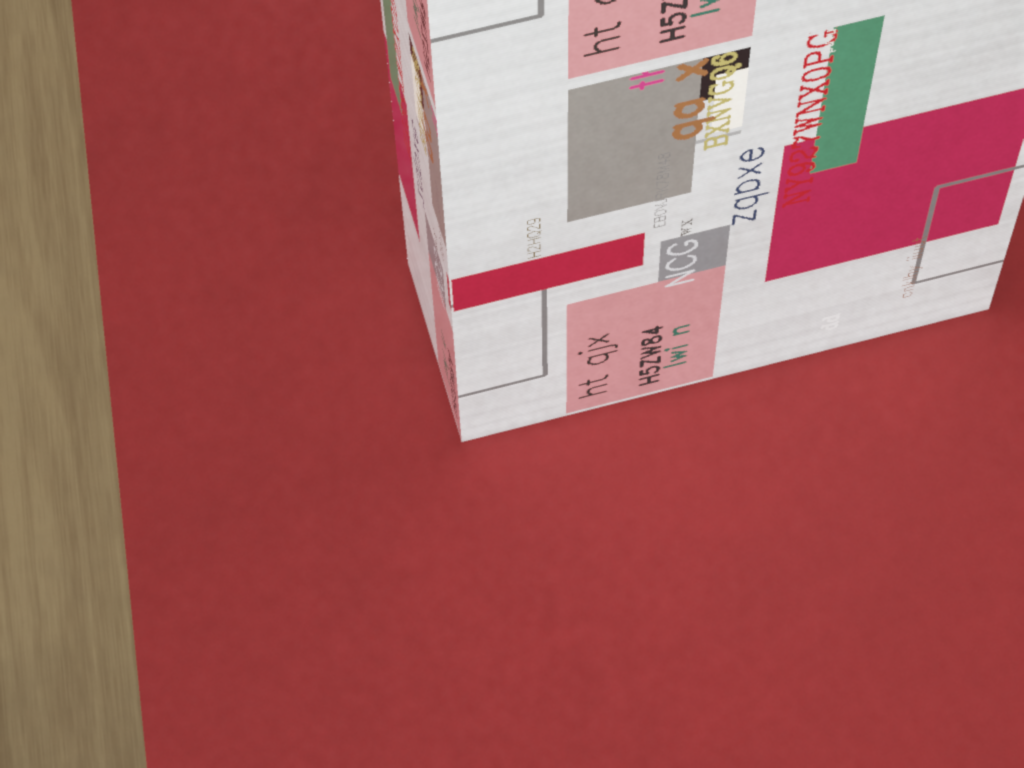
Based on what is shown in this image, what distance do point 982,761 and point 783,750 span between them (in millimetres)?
30

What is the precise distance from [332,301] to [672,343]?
62mm

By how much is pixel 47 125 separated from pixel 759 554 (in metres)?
1.342

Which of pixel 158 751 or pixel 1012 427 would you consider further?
pixel 1012 427

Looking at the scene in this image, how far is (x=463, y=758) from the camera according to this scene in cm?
36.8

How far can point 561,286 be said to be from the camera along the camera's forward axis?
35.9 centimetres

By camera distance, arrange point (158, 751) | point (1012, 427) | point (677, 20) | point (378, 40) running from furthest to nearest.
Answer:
1. point (378, 40)
2. point (1012, 427)
3. point (158, 751)
4. point (677, 20)

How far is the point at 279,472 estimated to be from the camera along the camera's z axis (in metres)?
0.392

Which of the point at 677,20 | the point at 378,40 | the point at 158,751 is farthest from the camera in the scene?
the point at 378,40

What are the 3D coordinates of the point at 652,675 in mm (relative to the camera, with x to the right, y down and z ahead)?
(22, 46, 374)

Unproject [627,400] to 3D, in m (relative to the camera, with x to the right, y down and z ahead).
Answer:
(0.019, 0.003, 0.398)

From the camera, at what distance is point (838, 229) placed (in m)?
0.367

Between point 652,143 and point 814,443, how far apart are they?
81 millimetres

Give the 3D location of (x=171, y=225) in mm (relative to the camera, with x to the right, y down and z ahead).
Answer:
(-59, -28, 416)

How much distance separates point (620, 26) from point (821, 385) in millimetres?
109

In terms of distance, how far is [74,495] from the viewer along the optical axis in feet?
4.988

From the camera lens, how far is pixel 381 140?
42.4 cm

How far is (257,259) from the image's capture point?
0.412 metres

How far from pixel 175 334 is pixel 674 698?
4.16 inches

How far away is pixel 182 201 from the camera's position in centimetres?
41.8

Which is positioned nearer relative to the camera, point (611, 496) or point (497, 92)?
point (497, 92)

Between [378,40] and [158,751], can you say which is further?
[378,40]

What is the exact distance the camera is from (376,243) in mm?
413
